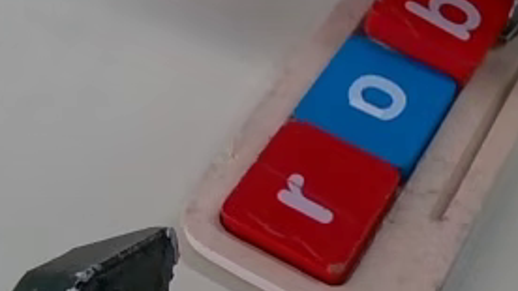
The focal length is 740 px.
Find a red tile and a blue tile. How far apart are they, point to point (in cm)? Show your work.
Red tile: at (316, 196), depth ≈ 16.6 cm
Blue tile: at (374, 98), depth ≈ 18.2 cm
Offset across the image ≈ 2.8 cm
Depth offset = 18.2 − 16.6 = 1.6 cm
Distance = √(offset across the image² + depth offset²) = √(2.8² + 1.6²) = 3.2 cm
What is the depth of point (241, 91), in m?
0.190
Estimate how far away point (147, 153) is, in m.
0.178
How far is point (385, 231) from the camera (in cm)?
17.1
